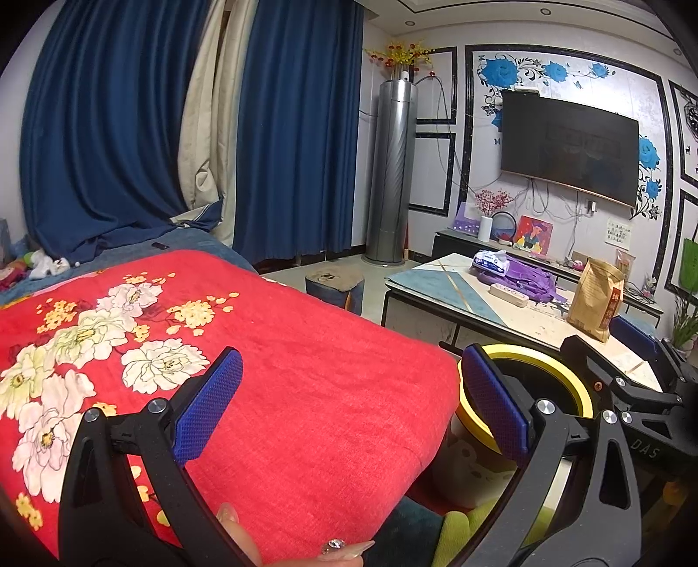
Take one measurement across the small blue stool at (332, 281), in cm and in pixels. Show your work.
Actual size ≈ 31.7 cm
Endpoints: (311, 273), (363, 294)
Size in the image = √((363 − 311)² + (294 − 273)²) = 56 px
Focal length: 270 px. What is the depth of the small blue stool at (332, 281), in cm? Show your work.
Distance from the camera = focal length × actual size / size in the image = 270 × 31.7 / 56 = 152.8 cm
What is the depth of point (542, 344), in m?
0.62
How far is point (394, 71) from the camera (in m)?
2.12
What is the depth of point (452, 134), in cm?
212.8
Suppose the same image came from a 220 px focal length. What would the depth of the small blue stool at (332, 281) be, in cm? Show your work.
Distance from the camera = focal length × actual size / size in the image = 220 × 31.7 / 56 = 124.5 cm
